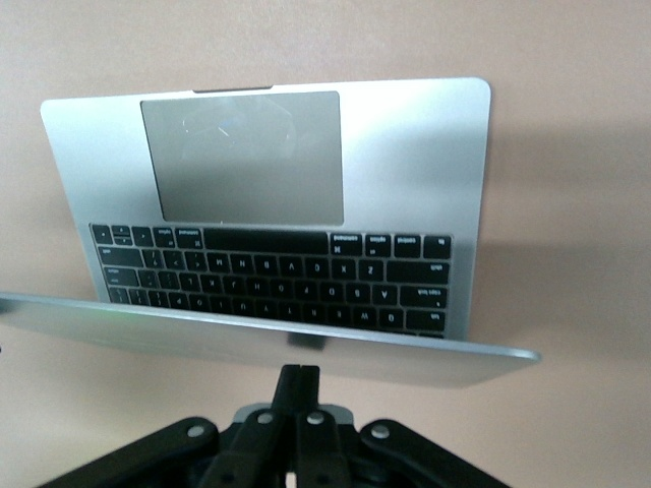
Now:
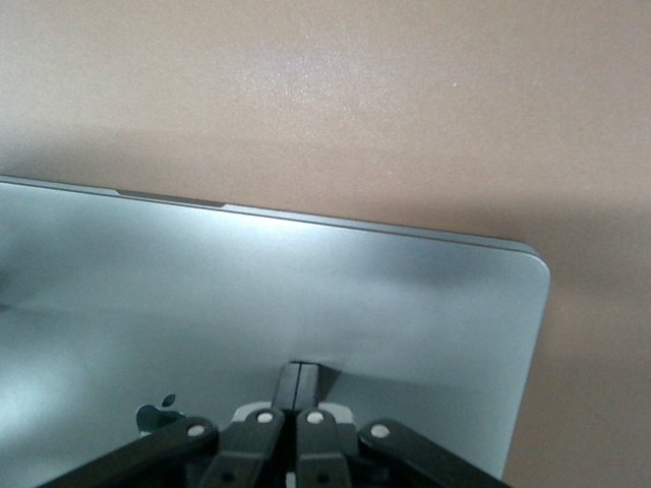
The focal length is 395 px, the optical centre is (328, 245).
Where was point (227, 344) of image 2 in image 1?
[286, 188]
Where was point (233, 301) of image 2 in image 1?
[287, 156]
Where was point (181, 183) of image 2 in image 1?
[237, 79]
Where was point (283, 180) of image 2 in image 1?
[309, 63]
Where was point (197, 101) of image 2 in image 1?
[240, 14]
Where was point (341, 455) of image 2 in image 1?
on the gripper
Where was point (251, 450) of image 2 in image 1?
on the gripper
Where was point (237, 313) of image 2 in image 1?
[290, 164]
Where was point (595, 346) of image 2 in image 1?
[532, 143]
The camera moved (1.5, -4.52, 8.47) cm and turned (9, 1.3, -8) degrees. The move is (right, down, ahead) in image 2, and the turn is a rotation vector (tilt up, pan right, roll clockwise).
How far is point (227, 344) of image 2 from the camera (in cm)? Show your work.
In image 1: (286, 188)
Lens distortion: small
With the camera's turn undone = (286, 188) rotated by (-9, -1.3, 8) degrees = (281, 244)
Shift in y = 244 − 344 = -100 px
Pixels from centre = 244 − 245 = -1 px
Depth = (focal length × move down − pixels from centre × move ahead) / shift = (395 × (-4.52) − (-1) × 8.47) / (-100) = (-1785.4 − (-8.47)) / (-100) = -1776.93 / (-100) = 17.8 cm
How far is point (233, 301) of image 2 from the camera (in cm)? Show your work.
In image 1: (287, 156)
Lens distortion: small
With the camera's turn undone = (287, 156) rotated by (-9, -1.3, 8) degrees = (287, 214)
Shift in y = 214 − 301 = -87 px
Pixels from centre = 214 − 245 = -31 px
Depth = (focal length × move down − pixels from centre × move ahead) / shift = (395 × (-4.52) − (-31) × 8.47) / (-87) = (-1785.4 − (-262.57)) / (-87) = -1522.83 / (-87) = 17.5 cm
